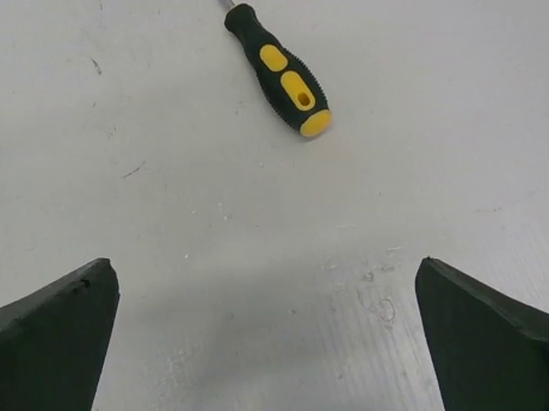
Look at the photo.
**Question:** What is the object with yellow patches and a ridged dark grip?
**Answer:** It is a screwdriver.

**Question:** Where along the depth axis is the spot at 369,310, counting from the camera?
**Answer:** 24.4 cm

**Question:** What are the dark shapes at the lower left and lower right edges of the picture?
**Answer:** They are the fingers of the gripper.

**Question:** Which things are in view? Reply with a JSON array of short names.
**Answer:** ["screwdriver", "gripper fingers", "scuffed pale surface"]

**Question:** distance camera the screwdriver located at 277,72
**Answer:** 25.3 cm

